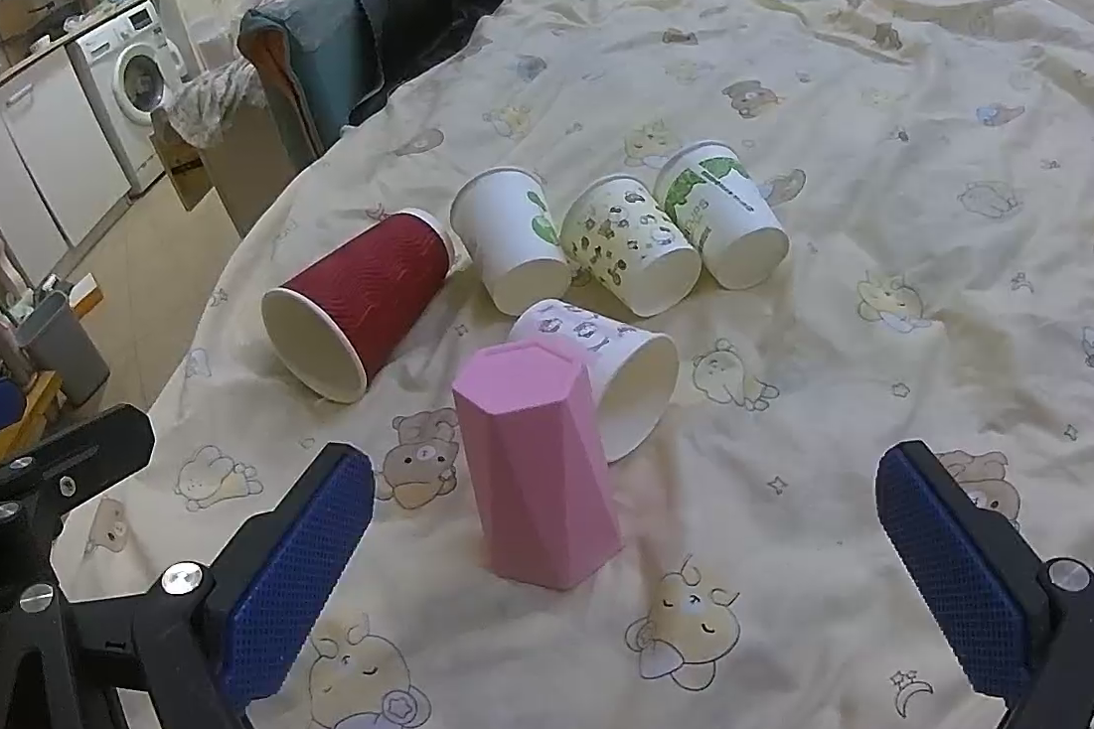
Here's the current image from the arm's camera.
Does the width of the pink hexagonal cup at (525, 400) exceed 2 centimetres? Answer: Yes
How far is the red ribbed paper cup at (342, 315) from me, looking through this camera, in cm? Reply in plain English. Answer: Looking through the camera, the red ribbed paper cup at (342, 315) is about 32.4 centimetres away.
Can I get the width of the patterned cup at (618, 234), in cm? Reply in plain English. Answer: The patterned cup at (618, 234) measures 5.7 centimetres across.
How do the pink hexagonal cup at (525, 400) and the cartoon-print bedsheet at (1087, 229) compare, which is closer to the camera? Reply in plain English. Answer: Looking at the pink hexagonal cup at (525, 400) and the cartoon-print bedsheet at (1087, 229), what sits nearer the lens is the pink hexagonal cup.
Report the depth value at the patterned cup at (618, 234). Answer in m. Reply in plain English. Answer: The range from the camera to the patterned cup at (618, 234) is 0.366 metres.
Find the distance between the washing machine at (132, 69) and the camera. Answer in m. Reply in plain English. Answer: The camera sees the washing machine at (132, 69) at a depth of 2.019 metres.
